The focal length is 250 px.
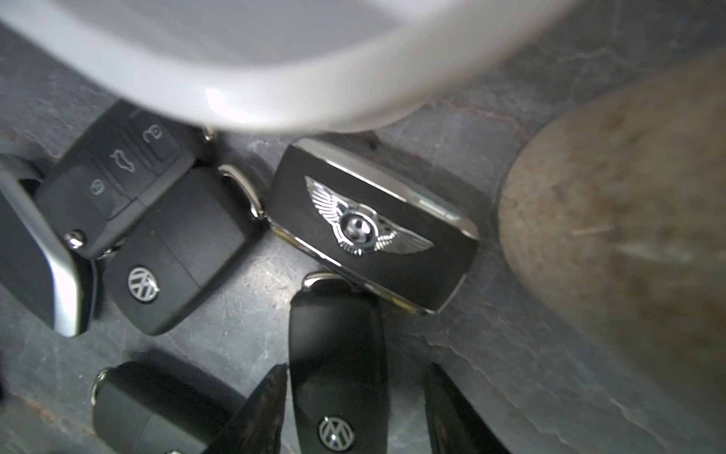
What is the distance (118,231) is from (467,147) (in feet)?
0.41

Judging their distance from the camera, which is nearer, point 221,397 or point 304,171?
point 304,171

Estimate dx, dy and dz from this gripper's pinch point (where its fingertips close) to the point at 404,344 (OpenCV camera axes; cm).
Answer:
(1.8, -0.8, 0.2)

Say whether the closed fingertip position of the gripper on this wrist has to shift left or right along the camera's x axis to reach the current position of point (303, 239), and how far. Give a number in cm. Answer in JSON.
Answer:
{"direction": "left", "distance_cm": 1.7}

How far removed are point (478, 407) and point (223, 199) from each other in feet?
0.38

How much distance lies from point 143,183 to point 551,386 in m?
0.16

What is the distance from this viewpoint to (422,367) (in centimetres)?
9.7

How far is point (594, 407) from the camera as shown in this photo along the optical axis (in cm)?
8.9

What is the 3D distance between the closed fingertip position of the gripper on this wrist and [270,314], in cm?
4.0

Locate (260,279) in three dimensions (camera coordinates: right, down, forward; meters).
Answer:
(-0.039, 0.020, 0.103)

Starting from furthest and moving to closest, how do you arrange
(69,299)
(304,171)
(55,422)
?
(55,422)
(69,299)
(304,171)

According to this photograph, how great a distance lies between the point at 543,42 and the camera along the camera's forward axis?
0.254 ft

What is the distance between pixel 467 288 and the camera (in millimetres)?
91

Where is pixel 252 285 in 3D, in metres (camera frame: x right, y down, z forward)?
(-0.042, 0.022, 0.104)

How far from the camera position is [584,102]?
0.253ft

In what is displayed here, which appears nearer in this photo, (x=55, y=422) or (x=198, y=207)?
(x=198, y=207)

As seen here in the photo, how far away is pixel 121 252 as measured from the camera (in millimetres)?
93

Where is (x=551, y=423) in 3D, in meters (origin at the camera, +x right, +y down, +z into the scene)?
(0.071, 0.067, 0.092)

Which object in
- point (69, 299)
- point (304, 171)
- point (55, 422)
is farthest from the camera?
point (55, 422)

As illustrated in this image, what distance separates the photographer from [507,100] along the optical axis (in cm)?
8.1

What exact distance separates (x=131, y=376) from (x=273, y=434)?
71 millimetres

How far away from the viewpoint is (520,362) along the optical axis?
0.09 metres

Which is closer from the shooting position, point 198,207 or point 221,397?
point 198,207

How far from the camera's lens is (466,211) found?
0.09 metres

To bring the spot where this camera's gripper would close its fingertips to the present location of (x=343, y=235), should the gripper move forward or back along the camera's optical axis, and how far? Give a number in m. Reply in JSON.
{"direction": "back", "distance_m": 0.017}

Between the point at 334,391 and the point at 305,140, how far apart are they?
3.11 inches

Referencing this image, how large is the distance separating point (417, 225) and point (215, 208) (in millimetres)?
67
